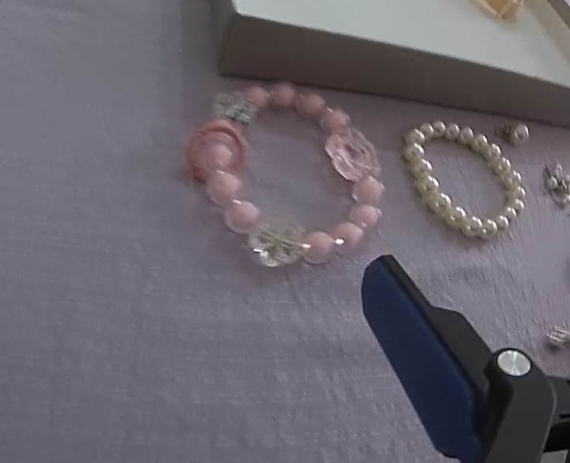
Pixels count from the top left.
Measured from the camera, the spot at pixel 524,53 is 0.330 m away.
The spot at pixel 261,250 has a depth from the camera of 0.174 m.
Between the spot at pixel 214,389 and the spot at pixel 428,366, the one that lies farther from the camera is the spot at pixel 214,389.
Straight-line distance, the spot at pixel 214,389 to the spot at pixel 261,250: 0.053 m.
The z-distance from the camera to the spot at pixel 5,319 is 0.133 m.
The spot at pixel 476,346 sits 0.088 m from the camera.
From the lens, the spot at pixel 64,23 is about 0.200 m away.
